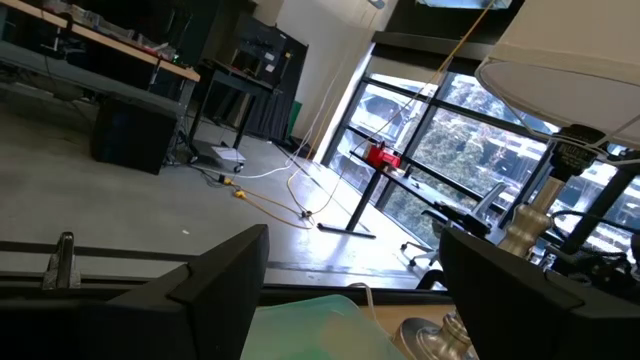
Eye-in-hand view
[INFO] shallower of the spot at 15,243 and the spot at 432,98: spot at 15,243
[INFO] estimated depth of the spot at 67,63 (m): 2.1
[INFO] distance from the spot at 1,187 to the spot at 432,98 (m): 4.0
[INFO] nearer to lens (the spot at 372,37 / the spot at 1,187): spot at 1,187
[INFO] the spot at 372,37–the spot at 15,243 distance (m): 4.4
[INFO] point-to-point distance the spot at 67,63–the spot at 433,257 (m): 3.4
[INFO] the spot at 433,257 camera range (m): 3.3
